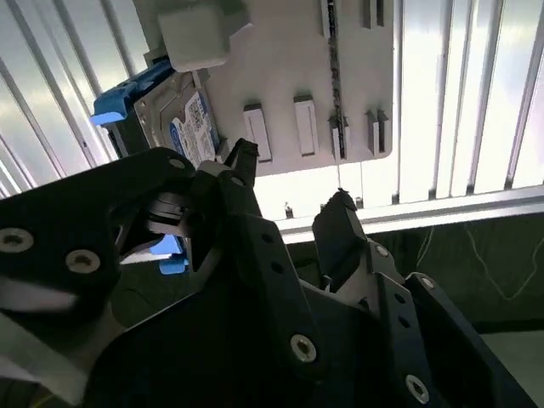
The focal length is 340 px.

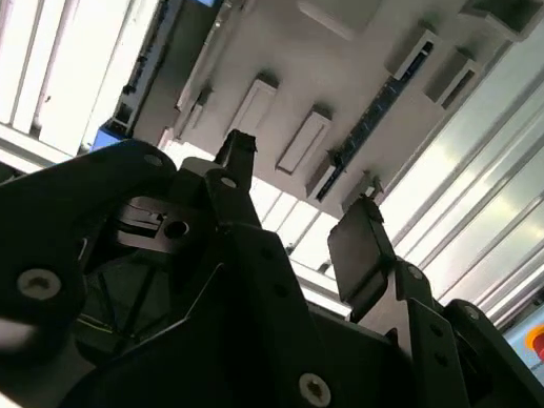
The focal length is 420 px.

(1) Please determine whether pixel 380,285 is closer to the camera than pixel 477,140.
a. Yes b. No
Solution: a. Yes
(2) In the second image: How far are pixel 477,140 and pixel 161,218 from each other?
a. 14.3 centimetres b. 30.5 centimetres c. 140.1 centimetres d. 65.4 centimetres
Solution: b. 30.5 centimetres
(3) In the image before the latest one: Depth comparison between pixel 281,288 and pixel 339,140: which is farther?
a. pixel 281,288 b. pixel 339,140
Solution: b. pixel 339,140
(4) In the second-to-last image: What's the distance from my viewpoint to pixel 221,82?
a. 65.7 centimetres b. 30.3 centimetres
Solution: b. 30.3 centimetres
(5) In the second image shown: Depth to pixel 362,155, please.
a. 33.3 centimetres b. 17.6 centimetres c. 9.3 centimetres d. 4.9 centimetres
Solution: a. 33.3 centimetres
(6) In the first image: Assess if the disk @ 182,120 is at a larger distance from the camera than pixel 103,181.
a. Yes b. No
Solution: a. Yes
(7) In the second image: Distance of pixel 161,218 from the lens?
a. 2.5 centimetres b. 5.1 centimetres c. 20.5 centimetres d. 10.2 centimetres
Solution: d. 10.2 centimetres
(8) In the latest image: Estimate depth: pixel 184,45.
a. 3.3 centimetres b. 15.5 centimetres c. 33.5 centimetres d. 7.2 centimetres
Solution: b. 15.5 centimetres
